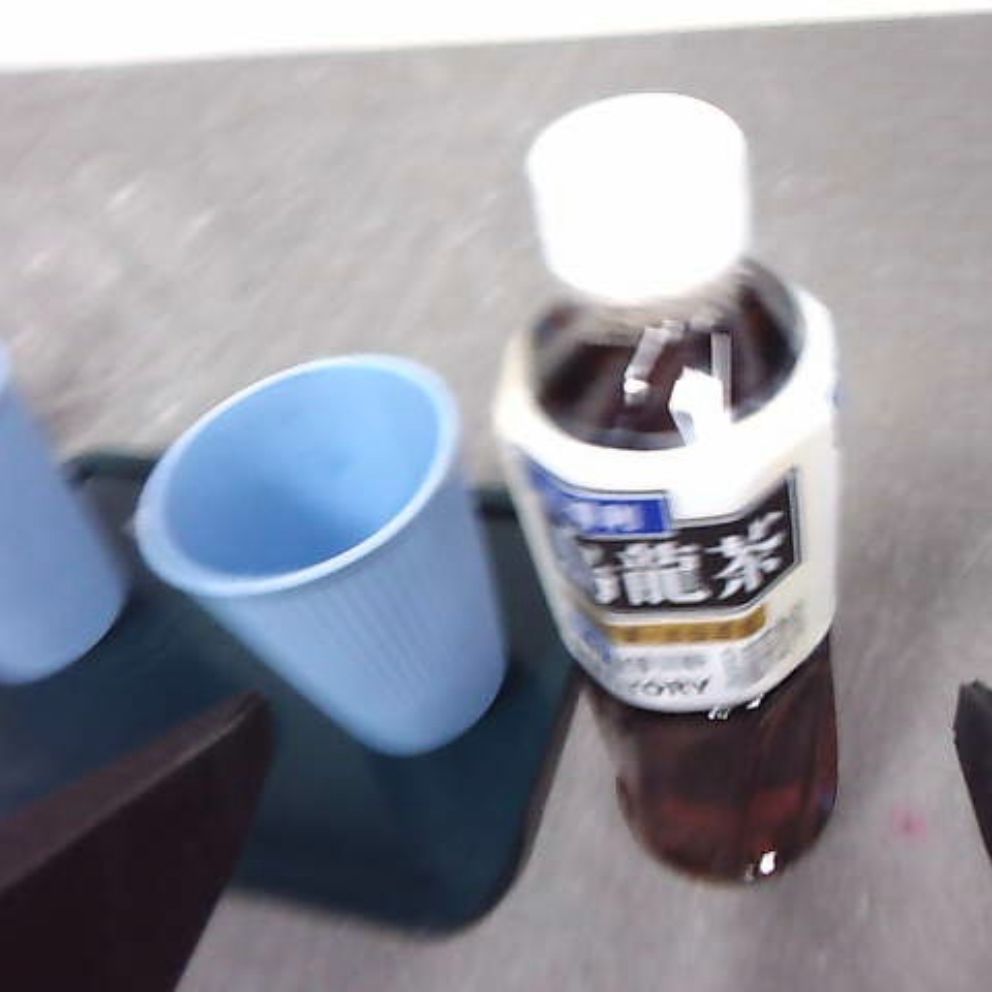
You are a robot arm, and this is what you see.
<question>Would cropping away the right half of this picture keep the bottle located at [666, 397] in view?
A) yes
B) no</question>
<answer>B)</answer>
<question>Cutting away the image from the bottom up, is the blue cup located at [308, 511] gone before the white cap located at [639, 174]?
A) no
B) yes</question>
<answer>B)</answer>
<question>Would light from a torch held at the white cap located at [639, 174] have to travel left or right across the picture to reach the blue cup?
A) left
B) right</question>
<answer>A)</answer>
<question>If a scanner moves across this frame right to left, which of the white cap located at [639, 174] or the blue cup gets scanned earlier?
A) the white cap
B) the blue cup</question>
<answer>A)</answer>
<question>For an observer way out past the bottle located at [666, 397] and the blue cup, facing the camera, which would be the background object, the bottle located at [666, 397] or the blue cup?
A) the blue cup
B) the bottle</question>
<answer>B)</answer>
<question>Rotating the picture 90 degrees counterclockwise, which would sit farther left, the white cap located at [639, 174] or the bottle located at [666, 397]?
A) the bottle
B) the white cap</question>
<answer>B)</answer>
